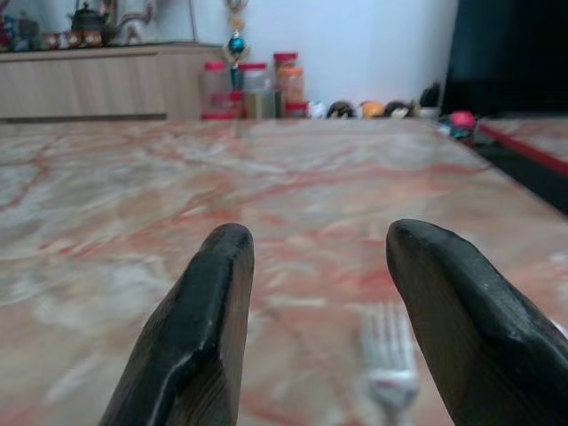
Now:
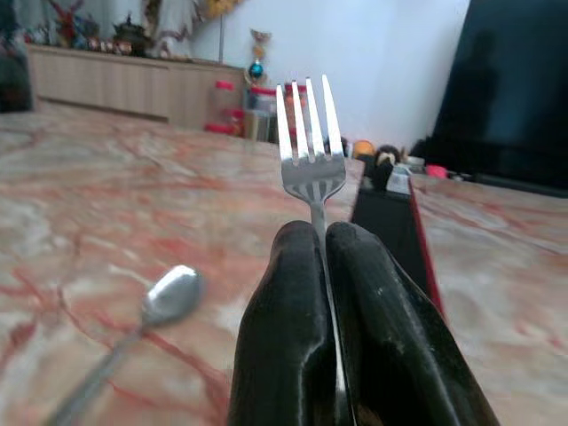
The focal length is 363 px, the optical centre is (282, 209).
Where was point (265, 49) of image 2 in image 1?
[243, 18]
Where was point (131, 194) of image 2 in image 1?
[244, 214]
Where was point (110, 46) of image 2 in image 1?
[74, 40]
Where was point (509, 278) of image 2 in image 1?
out of view
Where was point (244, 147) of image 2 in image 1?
[289, 128]
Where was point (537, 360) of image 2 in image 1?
out of view
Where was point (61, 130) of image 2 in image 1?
[64, 151]
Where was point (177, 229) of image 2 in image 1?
[364, 251]
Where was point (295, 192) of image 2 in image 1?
moved
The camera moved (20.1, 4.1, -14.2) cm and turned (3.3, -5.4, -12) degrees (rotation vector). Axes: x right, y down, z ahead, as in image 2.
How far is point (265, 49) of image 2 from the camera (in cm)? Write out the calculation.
Match in image 1: (243, 18)
Lens distortion: small
With the camera's turn undone = (243, 18) rotated by (-3.3, 5.4, 12) degrees = (315, 44)
Shift in x = 315 - 265 = 50 px
Pixels from centre = 315 - 282 = 33 px
Depth = (focal length × move right - pixels from centre × move ahead) / shift = (363 × 20.1 - 33 × (-14.2)) / 50 = (7296.3 - (-468.6)) / 50 = 7764.9 / 50 = 155.3 cm
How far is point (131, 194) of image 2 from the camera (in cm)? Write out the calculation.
Match in image 1: (244, 214)
Lens distortion: small
With the camera's turn undone = (244, 214) rotated by (-3.3, 5.4, 12) degrees = (276, 230)
Shift in x = 276 - 131 = 145 px
Pixels from centre = 276 - 282 = -6 px
Depth = (focal length × move right - pixels from centre × move ahead) / shift = (363 × 20.1 - (-6) × (-14.2)) / 145 = (7296.3 - 85.2) / 145 = 7211.1 / 145 = 49.7 cm
